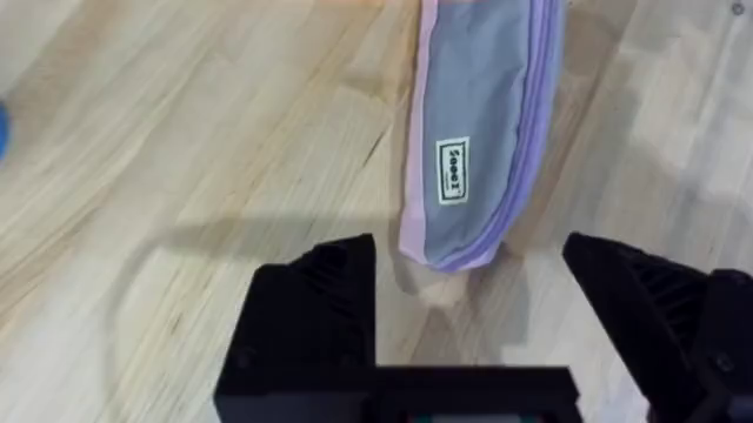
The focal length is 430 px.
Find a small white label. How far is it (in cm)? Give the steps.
Position in the image: (451, 147)
Endpoints: (452, 139), (452, 203)
Span in pixels = 203 - 139 = 64 px
Actual span ≈ 4.0 cm
Distance from the camera = focal length × actual span / span in pixels = 430 × 4.0 / 64 = 26.9 cm
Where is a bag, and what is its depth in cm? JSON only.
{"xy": [490, 40], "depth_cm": 24.9}
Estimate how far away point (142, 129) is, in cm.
29.1
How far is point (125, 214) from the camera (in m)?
0.280
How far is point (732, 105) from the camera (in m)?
0.367
